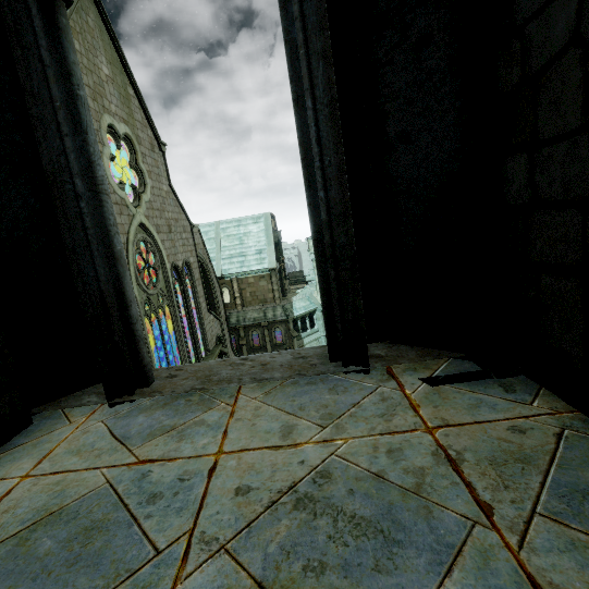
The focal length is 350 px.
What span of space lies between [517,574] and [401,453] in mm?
672

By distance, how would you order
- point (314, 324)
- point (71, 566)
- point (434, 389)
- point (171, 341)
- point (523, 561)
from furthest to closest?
point (314, 324)
point (171, 341)
point (434, 389)
point (71, 566)
point (523, 561)

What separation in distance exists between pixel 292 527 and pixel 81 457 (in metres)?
1.52

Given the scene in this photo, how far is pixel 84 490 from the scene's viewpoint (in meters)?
1.85

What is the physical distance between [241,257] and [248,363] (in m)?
35.4

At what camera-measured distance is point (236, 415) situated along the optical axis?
2412mm

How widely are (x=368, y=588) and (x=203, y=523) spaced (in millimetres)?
741

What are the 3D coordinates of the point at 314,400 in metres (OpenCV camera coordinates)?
(0.13, 0.75, 2.47)

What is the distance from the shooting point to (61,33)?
2451 millimetres

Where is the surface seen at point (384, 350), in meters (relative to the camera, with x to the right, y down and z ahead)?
(0.77, 0.48, 3.05)

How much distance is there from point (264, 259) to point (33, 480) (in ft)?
118

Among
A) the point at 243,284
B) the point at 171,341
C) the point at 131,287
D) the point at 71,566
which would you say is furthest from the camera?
the point at 243,284

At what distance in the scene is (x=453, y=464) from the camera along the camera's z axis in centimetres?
169

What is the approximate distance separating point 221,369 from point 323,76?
8.06 ft

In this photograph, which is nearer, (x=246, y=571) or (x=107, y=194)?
(x=246, y=571)

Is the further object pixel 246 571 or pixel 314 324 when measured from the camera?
pixel 314 324

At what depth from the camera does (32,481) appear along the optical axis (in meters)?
1.98

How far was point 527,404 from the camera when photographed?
208cm

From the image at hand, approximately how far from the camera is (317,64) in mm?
2372

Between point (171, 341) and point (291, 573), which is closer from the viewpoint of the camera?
point (291, 573)

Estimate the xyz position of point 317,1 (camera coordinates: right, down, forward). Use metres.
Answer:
(0.14, -1.91, 2.27)

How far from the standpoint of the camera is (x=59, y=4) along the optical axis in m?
2.45

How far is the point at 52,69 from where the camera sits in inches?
94.4
